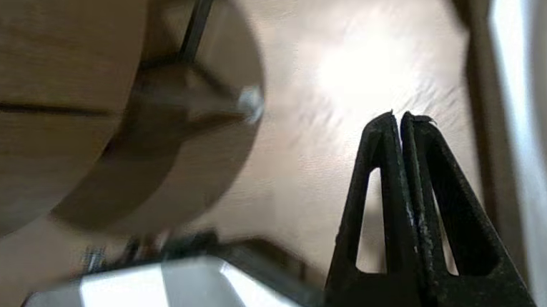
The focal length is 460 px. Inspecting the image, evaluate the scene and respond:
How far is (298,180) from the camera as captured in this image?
0.826 meters

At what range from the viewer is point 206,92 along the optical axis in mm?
860

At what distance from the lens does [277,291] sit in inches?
22.97

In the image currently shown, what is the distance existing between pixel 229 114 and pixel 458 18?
44.4 cm

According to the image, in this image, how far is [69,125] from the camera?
13.26 inches

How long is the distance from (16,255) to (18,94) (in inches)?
31.69

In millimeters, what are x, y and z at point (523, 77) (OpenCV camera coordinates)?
(221, -68, 375)

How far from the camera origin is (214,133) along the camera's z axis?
0.869 m

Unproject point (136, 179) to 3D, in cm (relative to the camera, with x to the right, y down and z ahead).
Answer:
(-25.1, 4.8, 91.0)

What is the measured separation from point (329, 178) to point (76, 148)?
0.515 meters

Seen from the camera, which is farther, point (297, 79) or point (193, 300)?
point (297, 79)

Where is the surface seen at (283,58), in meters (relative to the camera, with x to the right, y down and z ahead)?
(0.021, -0.173, 0.838)

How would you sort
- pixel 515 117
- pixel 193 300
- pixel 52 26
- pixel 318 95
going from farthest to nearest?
pixel 318 95 → pixel 193 300 → pixel 515 117 → pixel 52 26

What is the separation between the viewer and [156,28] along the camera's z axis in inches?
34.37

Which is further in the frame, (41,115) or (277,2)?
(277,2)

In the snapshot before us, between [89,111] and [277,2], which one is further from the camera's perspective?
[277,2]

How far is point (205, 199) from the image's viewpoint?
872 millimetres

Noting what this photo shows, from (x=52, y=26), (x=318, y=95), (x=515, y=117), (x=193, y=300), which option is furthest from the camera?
(x=318, y=95)

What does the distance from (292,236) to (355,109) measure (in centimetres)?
25.3

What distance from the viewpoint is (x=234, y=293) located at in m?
0.582

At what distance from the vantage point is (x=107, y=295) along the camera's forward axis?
2.045 feet

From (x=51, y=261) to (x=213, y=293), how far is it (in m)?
0.504

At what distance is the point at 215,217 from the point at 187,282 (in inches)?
10.89
